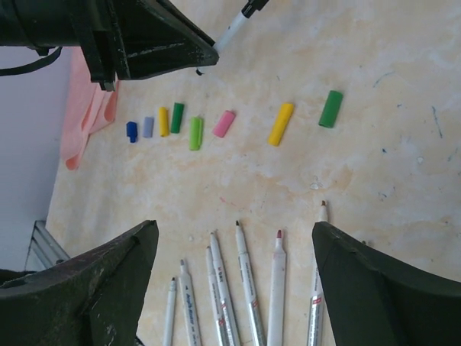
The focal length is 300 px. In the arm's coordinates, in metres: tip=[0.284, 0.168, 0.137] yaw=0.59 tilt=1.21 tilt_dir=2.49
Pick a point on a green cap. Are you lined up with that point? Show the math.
Green cap: at (333, 103)
Going straight down, the gripper lands at: (338, 236)
Error right in the image ≈ 0.008 m
Error up in the image ≈ 0.110 m
Image right, in the arm's axes = (cos(yaw), sin(yaw)) = (cos(0.59), sin(0.59)) = (0.831, 0.556)
Image up, in the arm's axes = (-sin(yaw), cos(yaw)) = (-0.556, 0.831)
Move = error right * image right + error up * image up = 0.008 * (0.831, 0.556) + 0.110 * (-0.556, 0.831) = (-0.055, 0.096) m
Goal = tip + move = (0.284, 0.168) + (-0.055, 0.096) = (0.229, 0.264) m
Length of the move = sqrt((-0.055)^2 + 0.096^2) = 0.111 m
Lined up (within 0.02 m)? 0.111 >= 0.02, so no
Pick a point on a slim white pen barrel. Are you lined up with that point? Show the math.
Slim white pen barrel: at (172, 294)
Going straight down, the gripper lands at: (338, 236)
Error right in the image ≈ -0.214 m
Error up in the image ≈ -0.064 m
Image right, in the arm's axes = (cos(yaw), sin(yaw)) = (cos(0.59), sin(0.59)) = (0.831, 0.556)
Image up, in the arm's axes = (-sin(yaw), cos(yaw)) = (-0.556, 0.831)
Move = error right * image right + error up * image up = -0.214 * (0.831, 0.556) + (-0.064) * (-0.556, 0.831) = (-0.142, -0.172) m
Goal = tip + move = (0.284, 0.168) + (-0.142, -0.172) = (0.142, -0.004) m
Length of the move = sqrt((-0.142)^2 + (-0.172)^2) = 0.223 m
Lined up (within 0.02 m)? 0.223 >= 0.02, so no
